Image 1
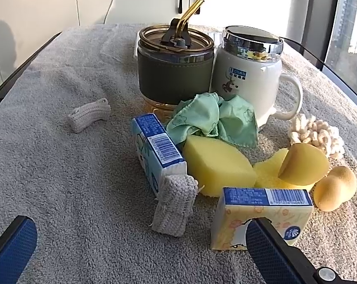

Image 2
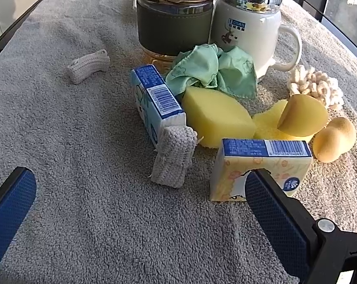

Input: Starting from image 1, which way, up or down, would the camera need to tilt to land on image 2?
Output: down
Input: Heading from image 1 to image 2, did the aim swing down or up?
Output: down
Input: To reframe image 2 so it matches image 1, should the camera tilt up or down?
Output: up
